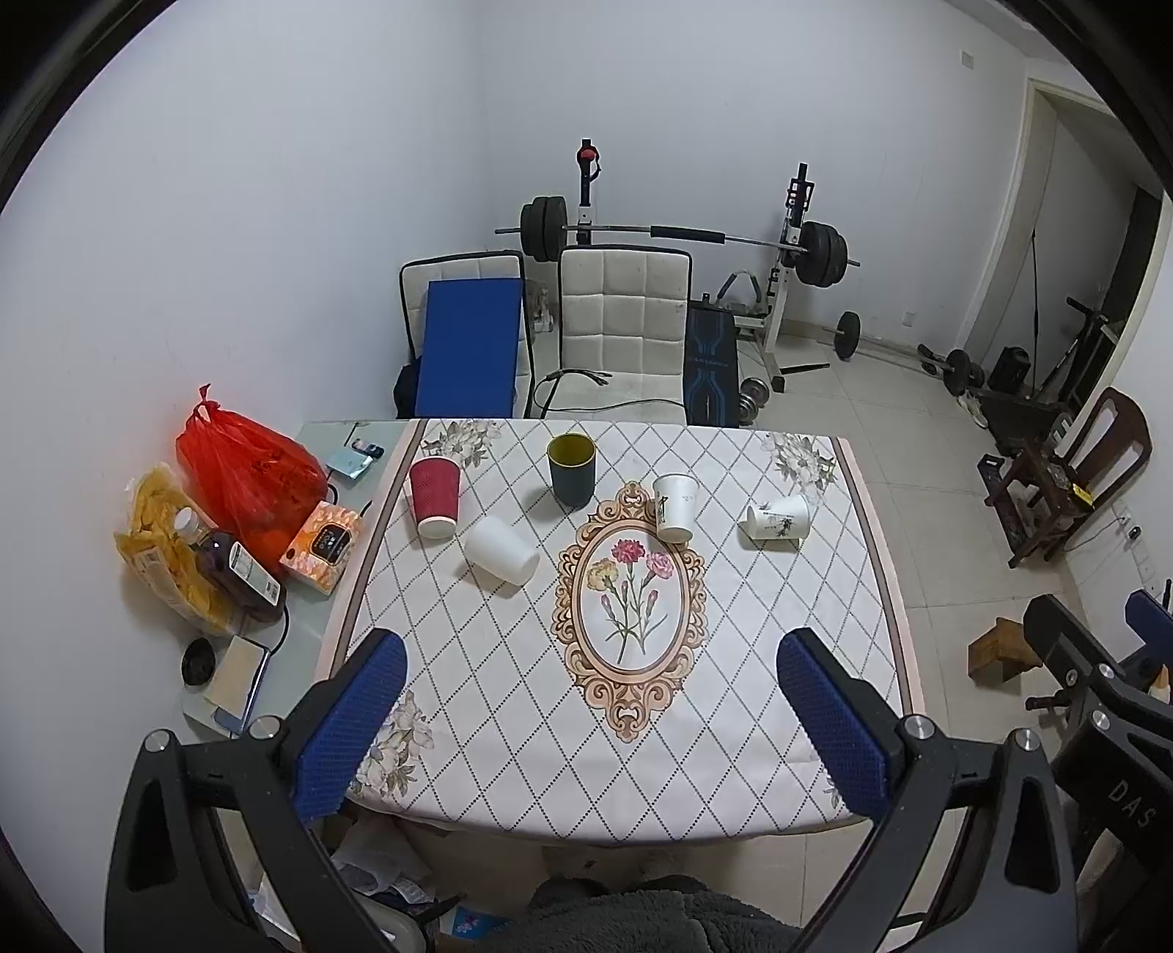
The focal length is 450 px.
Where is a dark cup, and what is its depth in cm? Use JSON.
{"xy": [572, 471], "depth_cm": 64.7}
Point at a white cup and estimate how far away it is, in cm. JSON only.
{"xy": [675, 507], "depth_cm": 64.7}
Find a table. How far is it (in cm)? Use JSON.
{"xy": [659, 792], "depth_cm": 44.7}
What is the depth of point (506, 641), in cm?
57.7
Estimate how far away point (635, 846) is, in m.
0.419
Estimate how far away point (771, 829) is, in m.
0.404
